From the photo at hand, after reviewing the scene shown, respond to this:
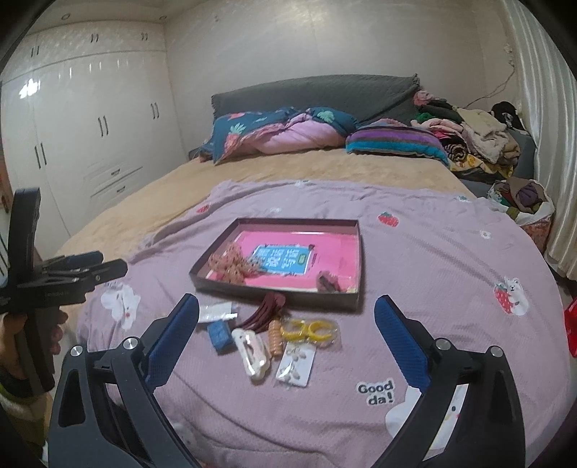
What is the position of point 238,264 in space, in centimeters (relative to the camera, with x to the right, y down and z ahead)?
(-9.4, 5.5, 42.3)

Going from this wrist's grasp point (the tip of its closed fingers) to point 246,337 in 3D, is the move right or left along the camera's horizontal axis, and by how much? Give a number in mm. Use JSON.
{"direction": "left", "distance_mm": 56}

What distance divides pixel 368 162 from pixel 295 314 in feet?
3.025

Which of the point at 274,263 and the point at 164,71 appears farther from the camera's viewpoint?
the point at 164,71

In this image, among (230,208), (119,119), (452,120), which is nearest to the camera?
(230,208)

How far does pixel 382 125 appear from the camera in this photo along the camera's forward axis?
1.153 m

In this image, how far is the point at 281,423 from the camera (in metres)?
0.189

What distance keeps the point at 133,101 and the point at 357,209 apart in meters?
2.735

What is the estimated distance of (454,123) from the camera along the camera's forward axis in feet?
3.774

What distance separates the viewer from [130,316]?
0.355 meters

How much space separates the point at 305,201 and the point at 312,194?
0.054 meters

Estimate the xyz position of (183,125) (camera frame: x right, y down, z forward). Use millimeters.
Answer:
(-1409, -1522, 2511)

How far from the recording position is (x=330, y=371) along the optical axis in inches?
9.53

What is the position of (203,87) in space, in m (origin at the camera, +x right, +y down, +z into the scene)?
(-1.038, -1.859, 2.154)

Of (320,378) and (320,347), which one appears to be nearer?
(320,378)

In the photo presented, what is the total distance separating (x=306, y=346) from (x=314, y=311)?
6.4cm

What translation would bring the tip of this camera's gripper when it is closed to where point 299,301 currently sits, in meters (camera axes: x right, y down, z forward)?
(0.018, 0.064, 0.205)

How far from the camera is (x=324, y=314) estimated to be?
0.323 meters

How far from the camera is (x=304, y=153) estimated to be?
1.319 meters

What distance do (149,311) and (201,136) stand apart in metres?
2.759

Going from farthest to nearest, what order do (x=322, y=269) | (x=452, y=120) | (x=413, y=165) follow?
(x=452, y=120)
(x=413, y=165)
(x=322, y=269)

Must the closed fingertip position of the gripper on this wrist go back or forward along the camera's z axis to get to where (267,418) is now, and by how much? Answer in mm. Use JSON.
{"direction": "forward", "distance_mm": 67}

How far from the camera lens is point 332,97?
1.759m

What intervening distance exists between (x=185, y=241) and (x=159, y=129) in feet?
8.415

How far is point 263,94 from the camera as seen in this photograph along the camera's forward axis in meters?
1.933

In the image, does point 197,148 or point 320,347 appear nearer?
point 320,347

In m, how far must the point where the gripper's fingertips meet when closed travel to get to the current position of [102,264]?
0.178
